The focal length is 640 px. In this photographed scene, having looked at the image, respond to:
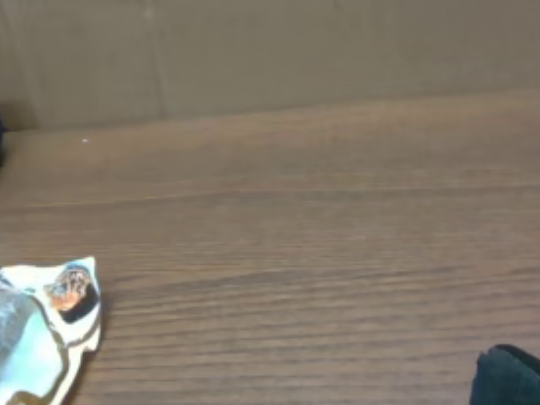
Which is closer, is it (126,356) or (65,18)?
(126,356)

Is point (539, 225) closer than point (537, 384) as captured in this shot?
No

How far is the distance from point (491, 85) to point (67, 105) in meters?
0.419

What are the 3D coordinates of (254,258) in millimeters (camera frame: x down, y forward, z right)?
(36, 430, -12)

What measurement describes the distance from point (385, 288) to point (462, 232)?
74 millimetres

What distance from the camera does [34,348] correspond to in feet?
1.118

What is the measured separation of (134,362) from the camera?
1.174 feet

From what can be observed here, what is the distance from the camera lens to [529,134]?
53.4 centimetres

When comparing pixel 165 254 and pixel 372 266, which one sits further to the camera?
pixel 165 254

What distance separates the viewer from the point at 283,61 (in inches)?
24.14

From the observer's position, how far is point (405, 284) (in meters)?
0.397

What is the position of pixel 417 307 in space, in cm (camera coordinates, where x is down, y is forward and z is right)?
(5.7, 37.8, 8.0)

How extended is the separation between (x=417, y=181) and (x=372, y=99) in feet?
0.523

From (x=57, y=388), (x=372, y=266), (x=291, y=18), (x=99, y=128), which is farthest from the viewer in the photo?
(x=99, y=128)

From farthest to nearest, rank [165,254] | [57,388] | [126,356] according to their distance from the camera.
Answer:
[165,254] → [126,356] → [57,388]

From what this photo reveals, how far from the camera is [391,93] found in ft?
2.051

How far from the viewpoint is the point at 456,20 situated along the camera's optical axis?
0.584 metres

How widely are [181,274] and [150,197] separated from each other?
111 millimetres

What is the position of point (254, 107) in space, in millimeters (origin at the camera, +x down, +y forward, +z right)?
(-96, 641, -17)

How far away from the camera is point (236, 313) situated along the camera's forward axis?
38.6cm

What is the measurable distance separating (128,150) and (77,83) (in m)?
0.111

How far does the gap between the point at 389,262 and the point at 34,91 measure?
16.79 inches

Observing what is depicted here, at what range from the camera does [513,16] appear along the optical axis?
22.83 inches
